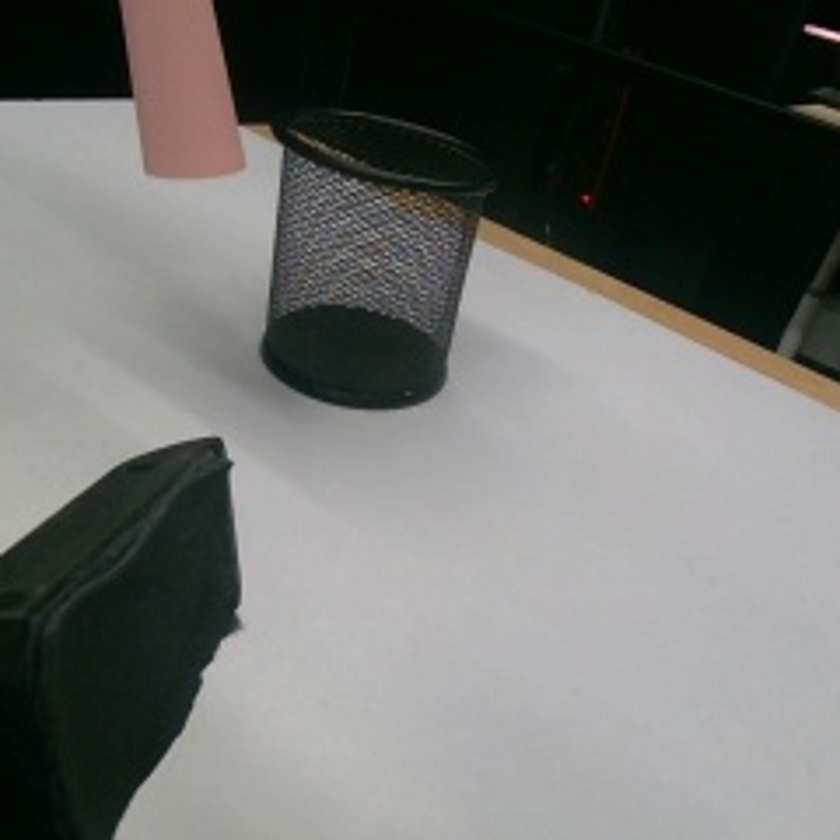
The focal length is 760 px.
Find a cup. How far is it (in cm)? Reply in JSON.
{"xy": [362, 264], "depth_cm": 28.2}
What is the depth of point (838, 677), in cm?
24.9
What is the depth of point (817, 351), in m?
1.732
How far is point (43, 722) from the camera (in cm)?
5.7
